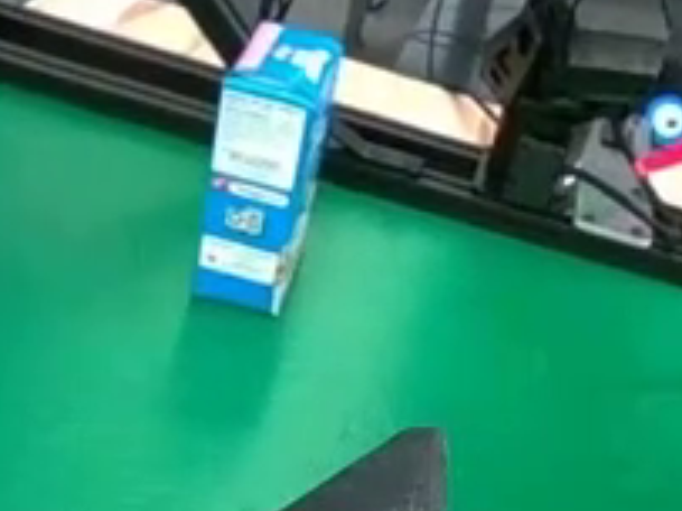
Input: is the spot at pixel (367,122) more distant from the lens than the spot at pixel (357,5)
(yes/no)
Output: No
Input: is the spot at pixel (435,21) more distant from the lens than the spot at pixel (35,206)
(yes/no)
Output: Yes
Input: At what distance from the camera does the spot at pixel (15,139) appear, in metres? Digits only.
Output: 0.666
Input: What's the as-the-crow-flies distance from the spot at pixel (357,5) to the spot at pixel (35,206), in metres? Digits only.
Output: 2.069
